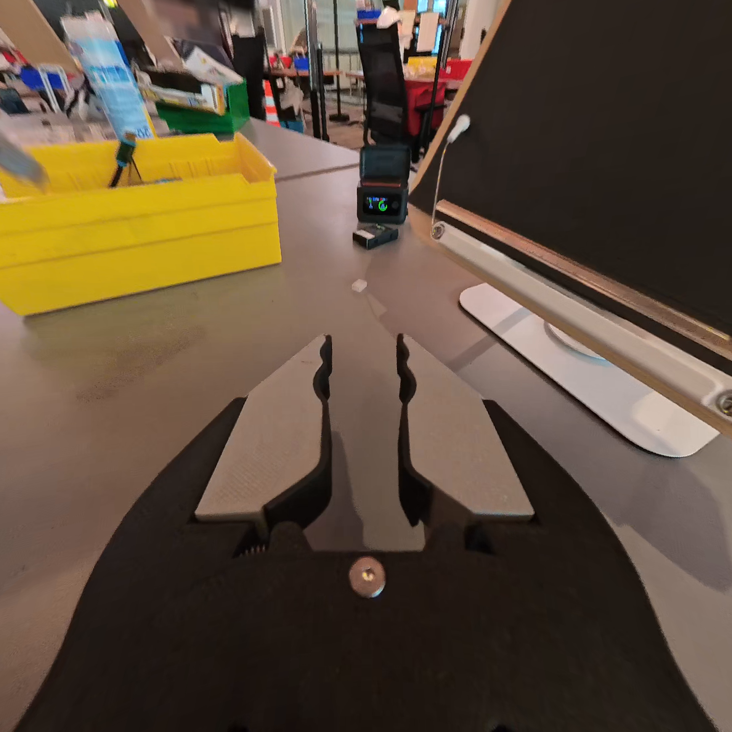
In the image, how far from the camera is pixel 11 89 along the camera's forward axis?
4.541 ft

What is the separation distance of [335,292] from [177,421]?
0.659 feet

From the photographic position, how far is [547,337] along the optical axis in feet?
0.945

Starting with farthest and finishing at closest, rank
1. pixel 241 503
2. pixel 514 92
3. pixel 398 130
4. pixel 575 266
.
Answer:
pixel 398 130
pixel 514 92
pixel 575 266
pixel 241 503

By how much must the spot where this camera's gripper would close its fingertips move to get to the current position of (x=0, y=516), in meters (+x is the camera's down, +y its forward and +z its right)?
(0.101, 0.025, -0.211)

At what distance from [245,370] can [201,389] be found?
36 millimetres

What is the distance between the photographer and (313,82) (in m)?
1.540

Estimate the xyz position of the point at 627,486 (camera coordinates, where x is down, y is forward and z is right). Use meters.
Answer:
(0.076, 0.194, 0.165)

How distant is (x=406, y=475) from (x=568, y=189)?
210 mm

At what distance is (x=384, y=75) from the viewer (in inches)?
79.74

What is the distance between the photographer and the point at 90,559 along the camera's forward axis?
163 mm

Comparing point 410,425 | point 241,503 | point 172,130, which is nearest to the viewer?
point 241,503

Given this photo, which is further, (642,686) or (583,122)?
(583,122)

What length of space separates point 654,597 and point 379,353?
0.221 meters

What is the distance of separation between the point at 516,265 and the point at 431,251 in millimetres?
227

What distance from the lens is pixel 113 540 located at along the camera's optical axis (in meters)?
0.058

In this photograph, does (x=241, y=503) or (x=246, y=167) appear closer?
(x=241, y=503)

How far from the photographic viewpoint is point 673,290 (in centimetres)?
15.3

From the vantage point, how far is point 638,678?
4.3 centimetres

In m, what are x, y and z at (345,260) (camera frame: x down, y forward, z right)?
(-0.136, 0.395, -0.027)

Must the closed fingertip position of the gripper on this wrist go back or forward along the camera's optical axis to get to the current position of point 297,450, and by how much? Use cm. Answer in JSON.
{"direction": "back", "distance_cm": 7.6}

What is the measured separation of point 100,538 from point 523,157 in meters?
0.349

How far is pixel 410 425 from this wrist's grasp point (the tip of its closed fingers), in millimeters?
76

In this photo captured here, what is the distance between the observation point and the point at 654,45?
16.3cm

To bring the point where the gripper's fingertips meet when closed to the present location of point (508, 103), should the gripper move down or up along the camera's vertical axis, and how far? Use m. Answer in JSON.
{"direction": "up", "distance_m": 0.173}

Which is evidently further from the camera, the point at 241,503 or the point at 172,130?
the point at 172,130

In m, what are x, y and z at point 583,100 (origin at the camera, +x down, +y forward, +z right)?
(-0.159, 0.184, 0.131)
